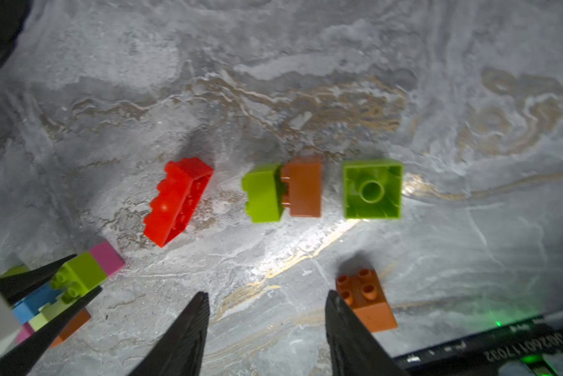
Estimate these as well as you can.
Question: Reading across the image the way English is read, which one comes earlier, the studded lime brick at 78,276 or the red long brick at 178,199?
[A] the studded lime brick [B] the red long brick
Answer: A

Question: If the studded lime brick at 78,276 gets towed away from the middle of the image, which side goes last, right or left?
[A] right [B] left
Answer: A

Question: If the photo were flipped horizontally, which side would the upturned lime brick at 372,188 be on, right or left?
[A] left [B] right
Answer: A

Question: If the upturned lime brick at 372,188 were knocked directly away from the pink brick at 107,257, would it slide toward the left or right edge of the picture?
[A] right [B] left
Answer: A

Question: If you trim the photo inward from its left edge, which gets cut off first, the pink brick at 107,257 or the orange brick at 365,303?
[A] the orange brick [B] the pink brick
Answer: B

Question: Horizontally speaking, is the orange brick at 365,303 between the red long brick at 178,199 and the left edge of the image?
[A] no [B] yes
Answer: A

